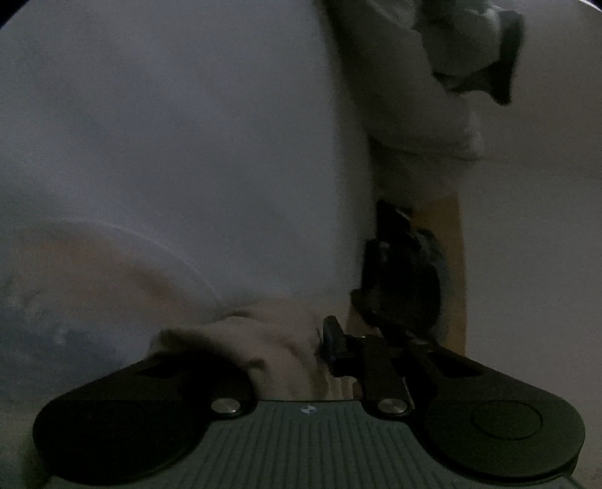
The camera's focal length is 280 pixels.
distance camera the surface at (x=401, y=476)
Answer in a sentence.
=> The surface at (x=401, y=476) sits about 1.5 inches away.
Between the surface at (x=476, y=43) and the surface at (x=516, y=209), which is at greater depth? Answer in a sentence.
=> The farther one is the surface at (x=516, y=209).
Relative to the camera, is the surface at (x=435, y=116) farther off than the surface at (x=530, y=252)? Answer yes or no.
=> No.
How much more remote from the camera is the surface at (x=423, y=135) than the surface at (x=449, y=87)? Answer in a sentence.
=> I'd say 5.0 inches.
